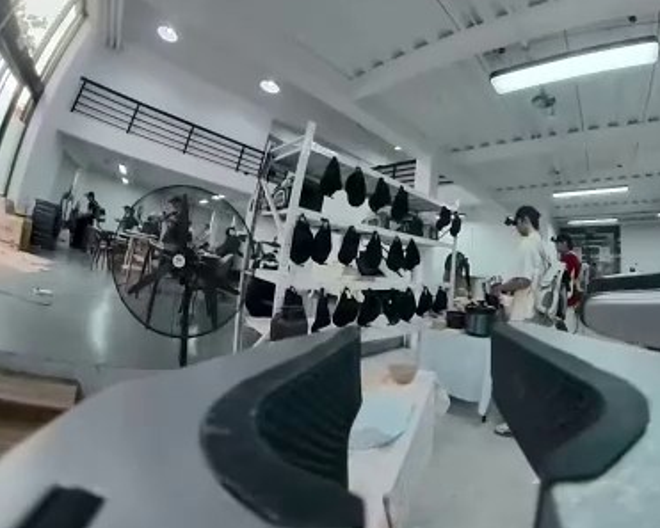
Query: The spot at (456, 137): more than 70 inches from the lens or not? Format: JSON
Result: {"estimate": true}
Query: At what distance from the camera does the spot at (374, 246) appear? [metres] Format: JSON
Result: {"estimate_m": 1.994}
